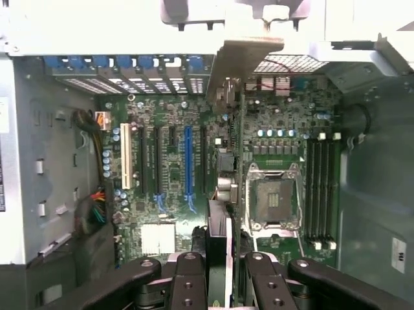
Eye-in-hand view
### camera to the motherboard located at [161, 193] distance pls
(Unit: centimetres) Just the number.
34.4

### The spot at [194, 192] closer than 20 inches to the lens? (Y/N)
Y.

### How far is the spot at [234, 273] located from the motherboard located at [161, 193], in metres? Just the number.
0.237

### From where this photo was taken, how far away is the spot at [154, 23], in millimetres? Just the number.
351

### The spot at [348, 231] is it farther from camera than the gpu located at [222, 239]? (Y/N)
Y.

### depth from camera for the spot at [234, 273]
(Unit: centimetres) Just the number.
11.8

